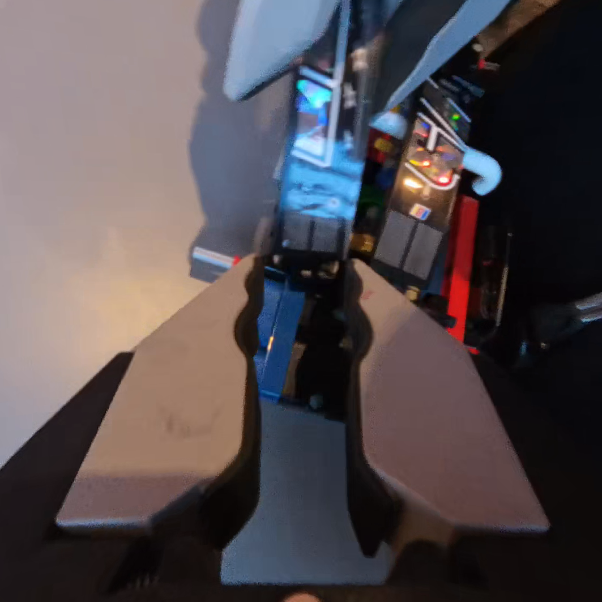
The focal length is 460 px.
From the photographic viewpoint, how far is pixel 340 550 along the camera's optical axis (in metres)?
0.186

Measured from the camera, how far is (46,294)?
174mm

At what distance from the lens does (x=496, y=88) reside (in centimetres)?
23.7

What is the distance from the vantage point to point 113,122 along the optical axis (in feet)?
0.658

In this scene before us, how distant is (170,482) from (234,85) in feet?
0.314

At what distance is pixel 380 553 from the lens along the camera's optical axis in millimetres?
190

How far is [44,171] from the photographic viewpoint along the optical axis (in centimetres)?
18.6

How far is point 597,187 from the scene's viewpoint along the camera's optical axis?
0.585ft

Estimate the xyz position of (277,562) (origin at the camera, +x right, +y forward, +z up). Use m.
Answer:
(-0.009, 0.177, -0.102)

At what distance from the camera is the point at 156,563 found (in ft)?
0.211

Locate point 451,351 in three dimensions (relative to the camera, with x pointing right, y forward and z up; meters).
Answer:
(0.031, 0.094, -0.011)

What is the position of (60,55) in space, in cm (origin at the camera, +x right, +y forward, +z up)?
(-10.4, 20.0, 10.6)

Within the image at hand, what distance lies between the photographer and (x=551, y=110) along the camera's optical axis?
0.198 m

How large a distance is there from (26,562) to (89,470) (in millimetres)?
14
